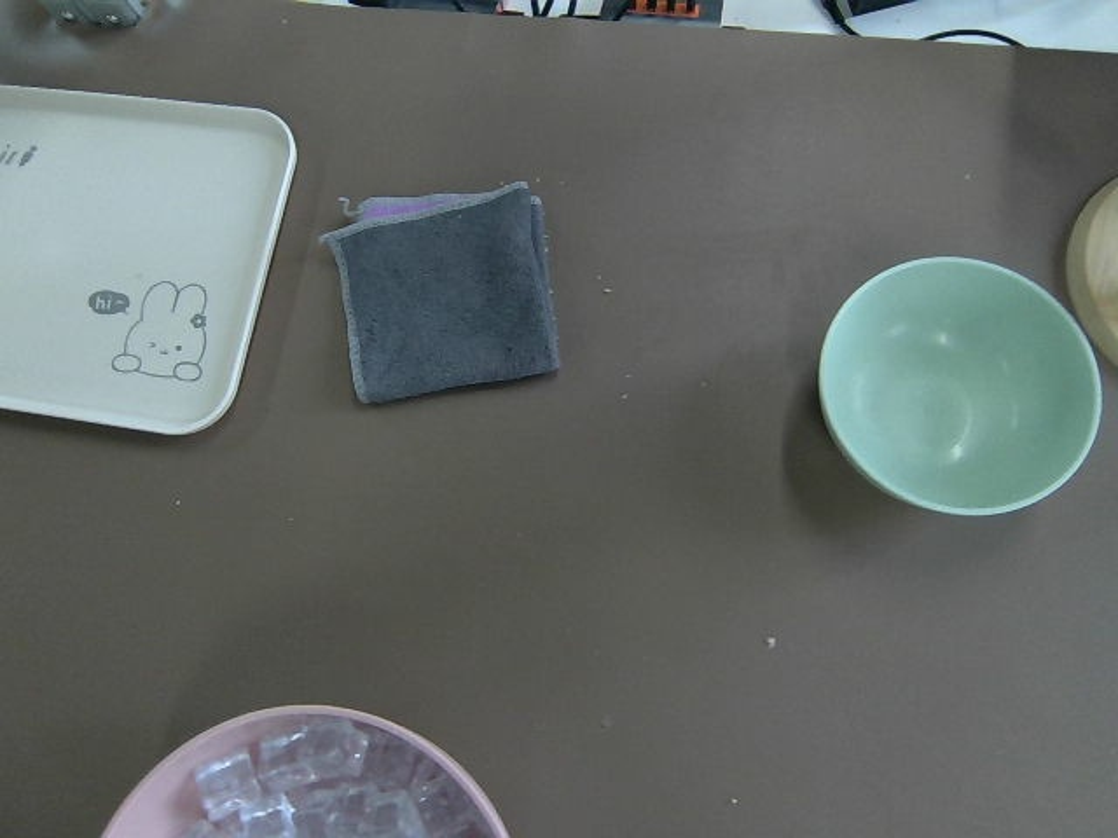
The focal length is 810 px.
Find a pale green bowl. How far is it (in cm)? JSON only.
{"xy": [961, 391], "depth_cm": 44.3}
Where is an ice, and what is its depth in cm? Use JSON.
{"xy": [227, 781], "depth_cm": 37.4}
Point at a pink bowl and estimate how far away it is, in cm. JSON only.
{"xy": [161, 807], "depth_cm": 36.8}
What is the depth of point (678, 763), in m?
0.42
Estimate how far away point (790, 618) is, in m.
0.43
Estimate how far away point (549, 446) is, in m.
0.47
